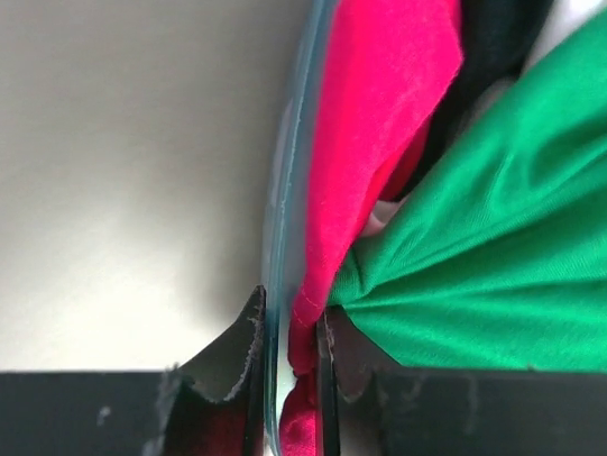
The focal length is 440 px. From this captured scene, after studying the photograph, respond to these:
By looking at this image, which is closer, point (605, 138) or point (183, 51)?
point (183, 51)

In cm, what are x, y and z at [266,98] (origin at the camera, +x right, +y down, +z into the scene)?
(-1.5, -5.3, 18.1)

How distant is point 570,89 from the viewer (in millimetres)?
179

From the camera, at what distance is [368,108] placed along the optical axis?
0.379ft

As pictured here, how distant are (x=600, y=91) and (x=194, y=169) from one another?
17.1cm

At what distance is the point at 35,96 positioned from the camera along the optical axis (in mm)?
148

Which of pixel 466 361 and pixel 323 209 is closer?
pixel 323 209

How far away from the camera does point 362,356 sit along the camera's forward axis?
8.8 centimetres

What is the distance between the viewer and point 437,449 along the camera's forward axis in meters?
0.031

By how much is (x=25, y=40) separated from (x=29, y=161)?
0.129 feet

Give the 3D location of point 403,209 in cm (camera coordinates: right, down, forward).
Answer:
(3.6, -0.7, 16.0)

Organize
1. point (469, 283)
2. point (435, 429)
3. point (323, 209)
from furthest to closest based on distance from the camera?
point (469, 283), point (323, 209), point (435, 429)

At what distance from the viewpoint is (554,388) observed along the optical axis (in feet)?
0.108

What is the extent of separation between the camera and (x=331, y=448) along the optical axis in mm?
64

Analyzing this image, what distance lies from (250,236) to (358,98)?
0.338ft

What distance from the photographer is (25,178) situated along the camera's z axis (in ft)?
0.513

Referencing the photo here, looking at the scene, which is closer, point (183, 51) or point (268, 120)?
point (183, 51)

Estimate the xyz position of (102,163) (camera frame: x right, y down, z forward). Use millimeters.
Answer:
(-75, -24, 165)

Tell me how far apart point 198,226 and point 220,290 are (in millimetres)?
35

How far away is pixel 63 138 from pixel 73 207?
2.6 cm

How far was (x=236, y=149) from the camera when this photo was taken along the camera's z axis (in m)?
0.184

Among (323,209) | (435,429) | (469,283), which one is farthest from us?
(469,283)
